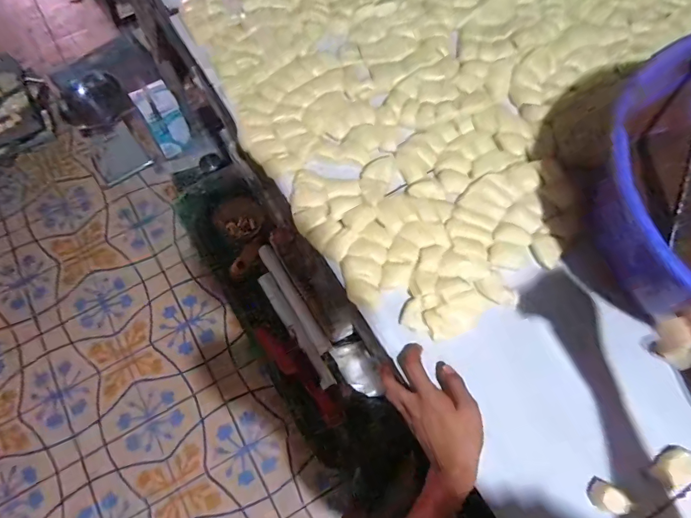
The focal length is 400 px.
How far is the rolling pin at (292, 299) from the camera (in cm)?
68.1
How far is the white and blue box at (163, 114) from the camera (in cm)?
139.1
